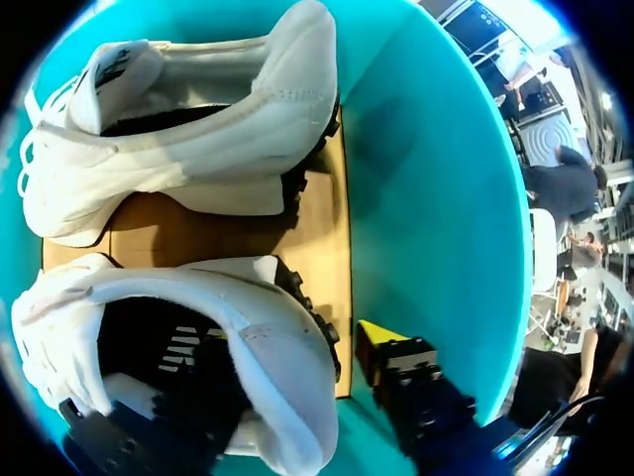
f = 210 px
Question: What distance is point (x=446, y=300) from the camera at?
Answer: Close to 7.8 centimetres.

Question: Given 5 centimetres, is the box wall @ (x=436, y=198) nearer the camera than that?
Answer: No.

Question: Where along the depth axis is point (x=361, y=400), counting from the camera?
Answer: It's roughly 14.0 centimetres from the lens.

